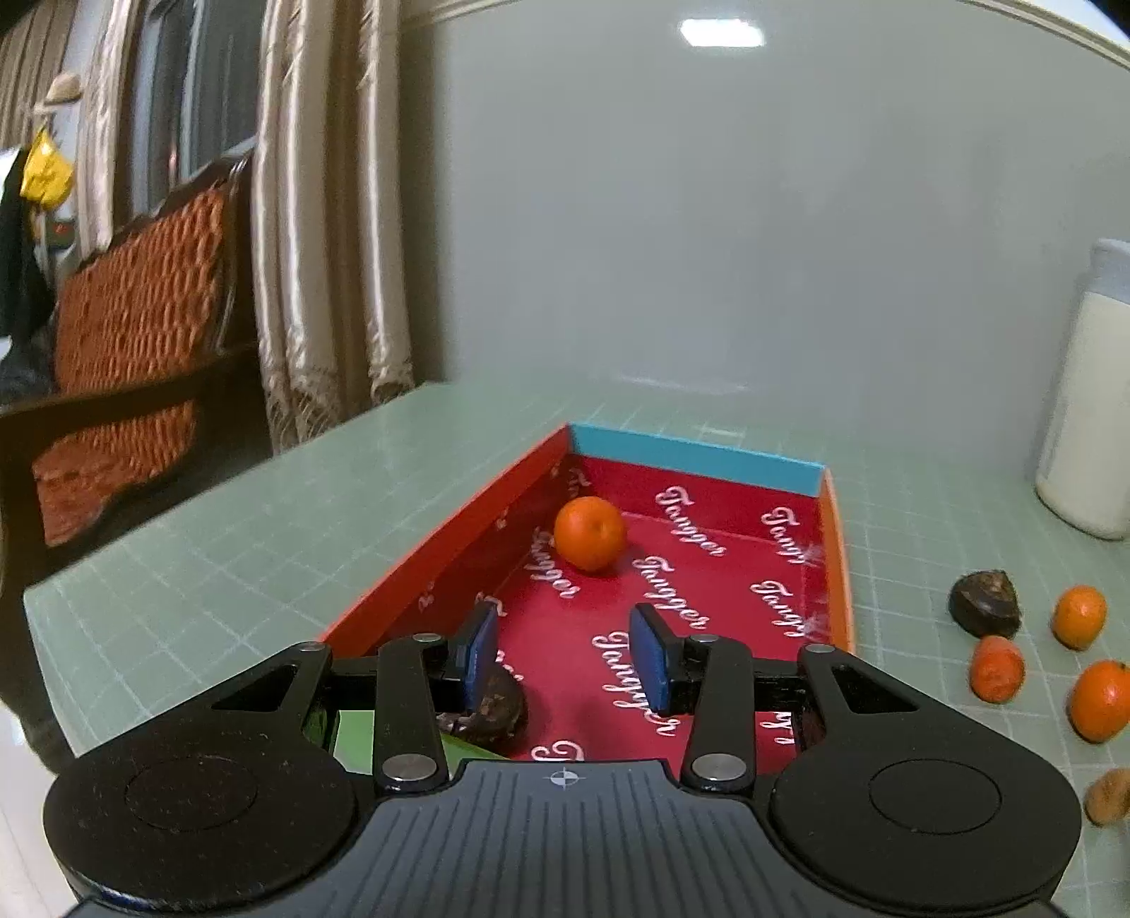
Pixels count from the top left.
What is the distance between the camera and the wicker chair @ (134, 352)? Measure in m.

0.772 m

What width must the gripper clear to close on the orange @ (590, 532)? Measure in m.

0.039 m

Which has the larger distance to the camera, the red box @ (836, 565) or the orange @ (590, 532)?

the orange

